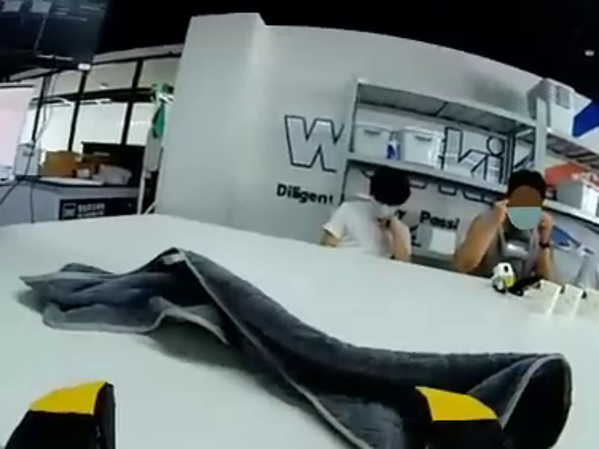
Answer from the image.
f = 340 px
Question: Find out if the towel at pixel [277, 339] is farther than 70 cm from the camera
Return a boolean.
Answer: false

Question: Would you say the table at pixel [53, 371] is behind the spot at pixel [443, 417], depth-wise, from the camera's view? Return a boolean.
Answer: true

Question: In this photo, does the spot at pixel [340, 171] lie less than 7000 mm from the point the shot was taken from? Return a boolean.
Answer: true

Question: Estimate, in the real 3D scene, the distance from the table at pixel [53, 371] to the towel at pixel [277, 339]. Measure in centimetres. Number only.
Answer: 22

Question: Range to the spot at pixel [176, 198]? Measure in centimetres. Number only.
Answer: 306

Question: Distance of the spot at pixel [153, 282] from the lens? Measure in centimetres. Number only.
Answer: 38

